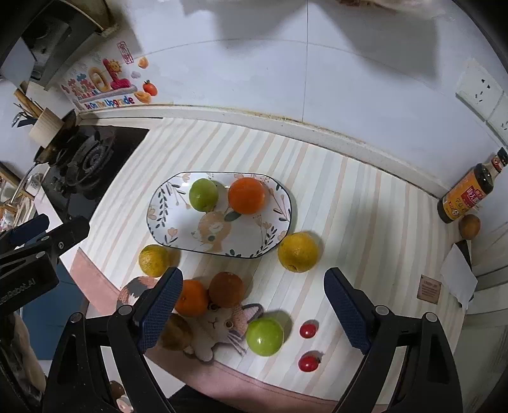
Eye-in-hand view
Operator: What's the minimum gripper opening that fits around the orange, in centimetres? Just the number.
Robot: 6
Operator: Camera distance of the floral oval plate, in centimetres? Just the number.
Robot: 35
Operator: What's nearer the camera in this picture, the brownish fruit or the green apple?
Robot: brownish fruit
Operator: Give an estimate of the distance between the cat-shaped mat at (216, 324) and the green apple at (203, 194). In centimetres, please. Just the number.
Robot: 22
